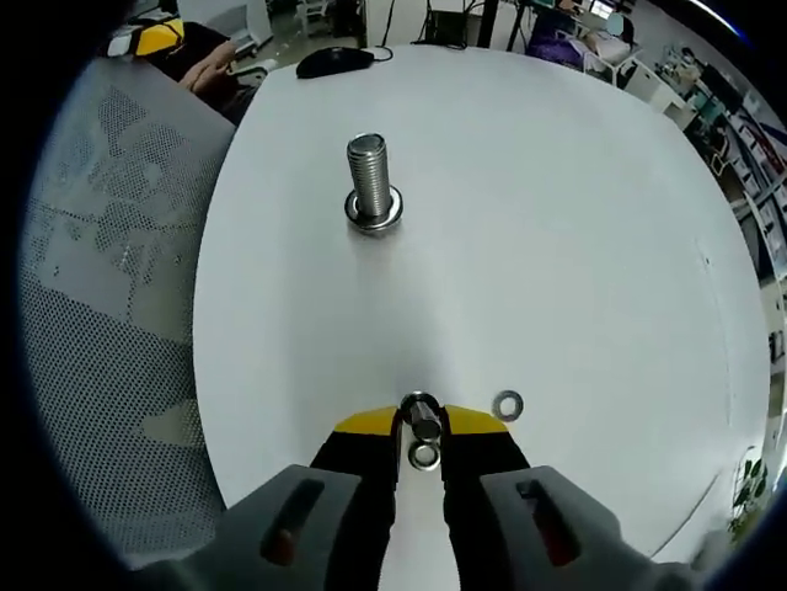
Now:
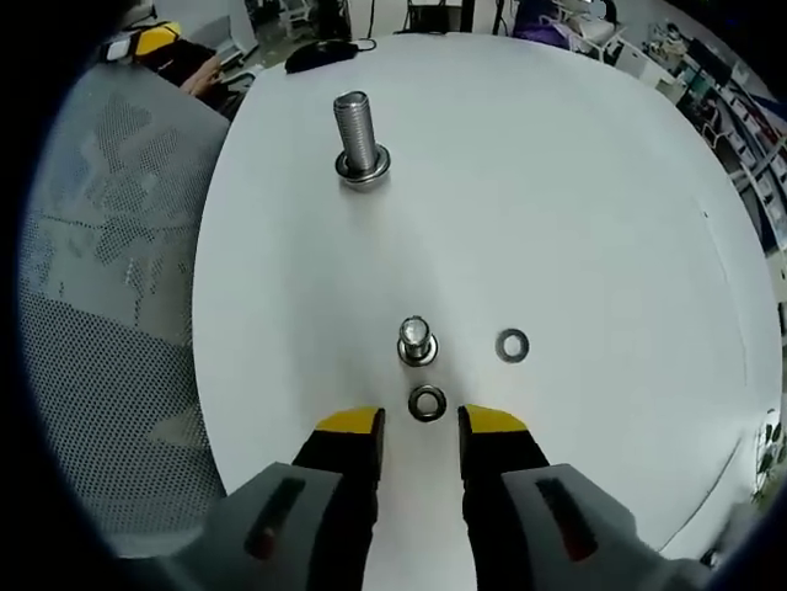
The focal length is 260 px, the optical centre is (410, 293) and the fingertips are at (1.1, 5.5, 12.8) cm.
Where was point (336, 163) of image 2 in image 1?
[345, 203]
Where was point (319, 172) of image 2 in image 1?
[326, 200]
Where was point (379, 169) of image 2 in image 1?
[391, 216]
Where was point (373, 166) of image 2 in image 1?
[385, 213]
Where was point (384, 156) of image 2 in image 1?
[397, 202]
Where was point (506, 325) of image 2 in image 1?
[503, 386]
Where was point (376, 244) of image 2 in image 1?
[384, 296]
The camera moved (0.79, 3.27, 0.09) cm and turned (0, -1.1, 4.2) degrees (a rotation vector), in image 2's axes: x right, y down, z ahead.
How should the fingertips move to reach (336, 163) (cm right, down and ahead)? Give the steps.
Match in image 1: (345, 203)
Lens distortion: too large to triangulate
Estimated depth: about 15.4 cm
Right of the camera: about -5.0 cm
Down from the camera: about -8.8 cm
Offset = (right, down, depth) - fingertips = (-5.0, -8.8, 15.4) - (1.1, 5.5, 12.8) = (-6.1, -14.3, 2.6) cm
Between the fingers? no
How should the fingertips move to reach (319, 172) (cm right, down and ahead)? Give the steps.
Match in image 1: (326, 200)
Lens distortion: too large to triangulate
Estimated depth: about 17.4 cm
Right of the camera: about -7.0 cm
Down from the camera: about -9.2 cm
Offset = (right, down, depth) - fingertips = (-7.0, -9.2, 17.4) - (1.1, 5.5, 12.8) = (-8.1, -14.7, 4.6) cm
Between the fingers? no
